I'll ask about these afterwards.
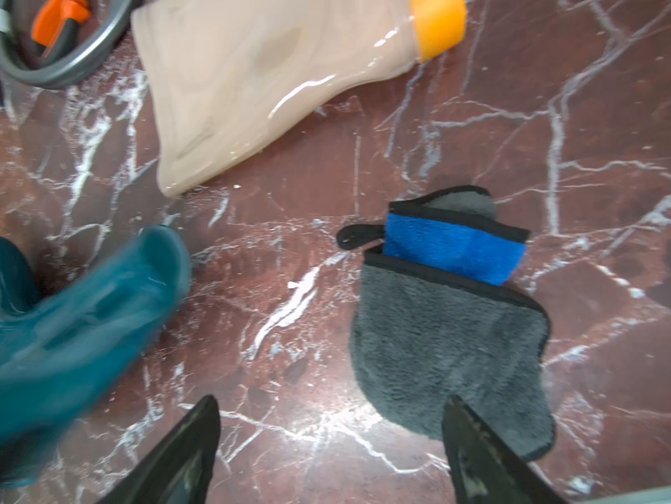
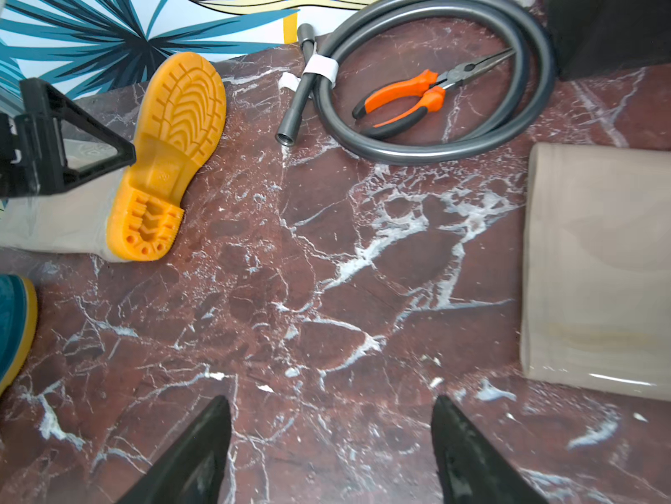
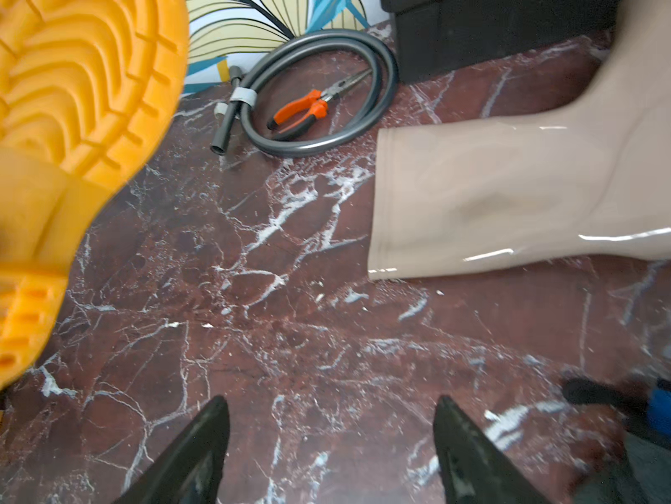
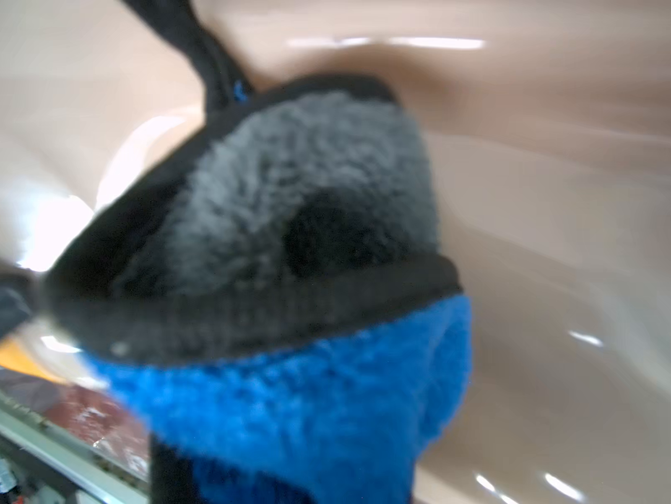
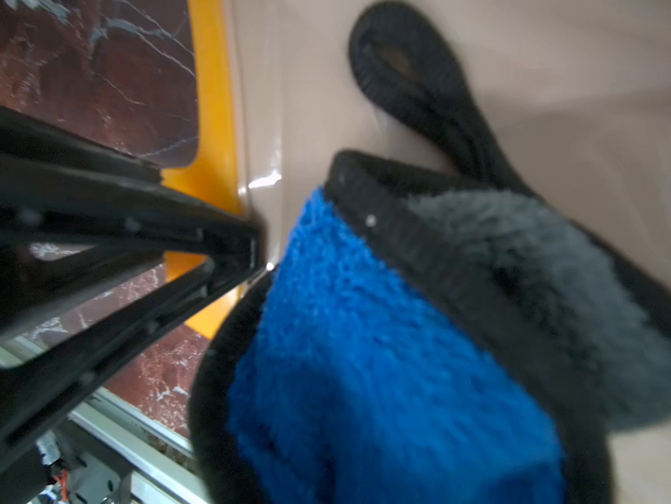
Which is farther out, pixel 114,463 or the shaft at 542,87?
pixel 114,463
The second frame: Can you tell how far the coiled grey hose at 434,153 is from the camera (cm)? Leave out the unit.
25.5
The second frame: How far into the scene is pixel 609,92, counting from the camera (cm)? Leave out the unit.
26.1
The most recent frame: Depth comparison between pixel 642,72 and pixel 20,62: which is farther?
pixel 20,62
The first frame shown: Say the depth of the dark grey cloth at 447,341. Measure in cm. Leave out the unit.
16.0
